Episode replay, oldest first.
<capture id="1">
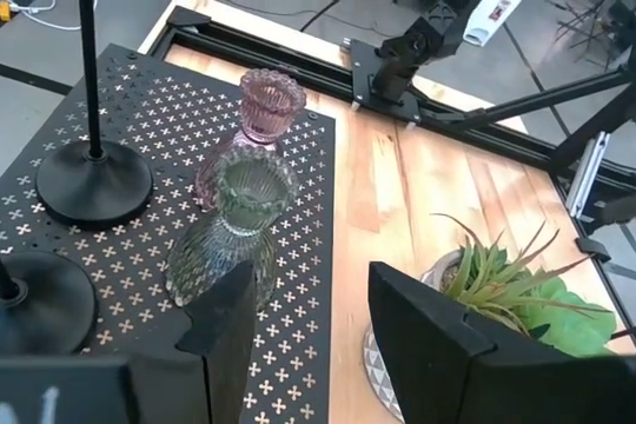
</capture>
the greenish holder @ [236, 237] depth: 7 in
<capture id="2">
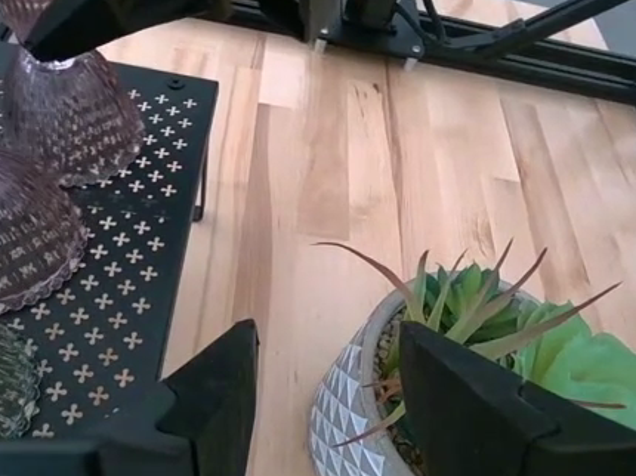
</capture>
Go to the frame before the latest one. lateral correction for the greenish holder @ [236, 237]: left
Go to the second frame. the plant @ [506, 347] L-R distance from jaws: right 3 in
